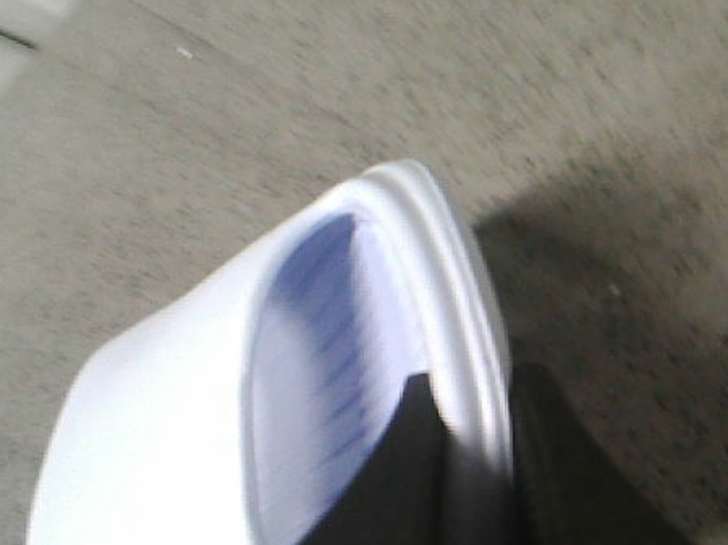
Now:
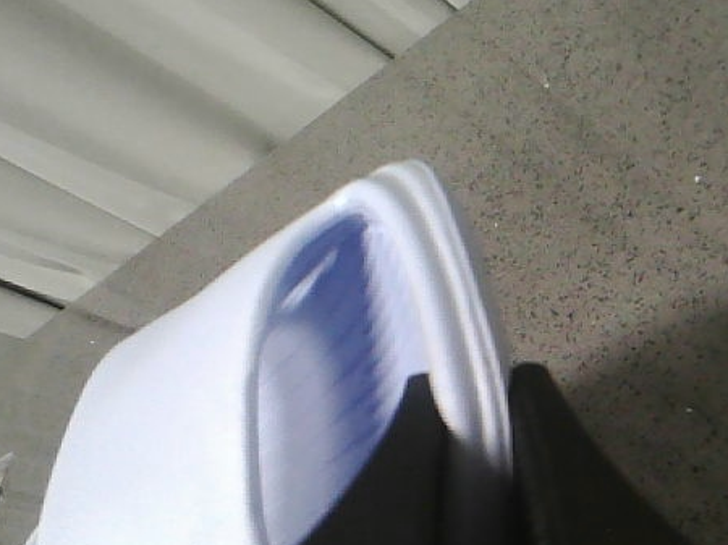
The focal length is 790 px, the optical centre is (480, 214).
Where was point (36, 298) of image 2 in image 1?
out of view
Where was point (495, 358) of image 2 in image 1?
moved
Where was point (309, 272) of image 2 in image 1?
moved
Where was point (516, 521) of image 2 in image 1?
on the gripper
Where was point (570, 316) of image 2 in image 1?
hidden
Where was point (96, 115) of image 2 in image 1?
out of view
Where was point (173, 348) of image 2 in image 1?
moved
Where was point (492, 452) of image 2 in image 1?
moved
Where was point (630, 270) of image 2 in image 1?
hidden
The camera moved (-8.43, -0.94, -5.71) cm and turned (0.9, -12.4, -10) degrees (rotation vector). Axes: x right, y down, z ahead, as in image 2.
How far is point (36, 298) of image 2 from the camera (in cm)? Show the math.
Same point in image 1: out of view, so can't triangulate
Depth by eye ≈ 98.8 cm
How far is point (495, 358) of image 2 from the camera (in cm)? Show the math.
Same point in image 1: it moved, so can't triangulate
Depth by eye ≈ 10.5 cm
